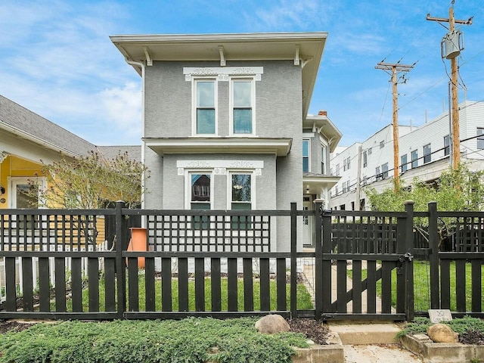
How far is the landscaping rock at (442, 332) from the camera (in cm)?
348.2
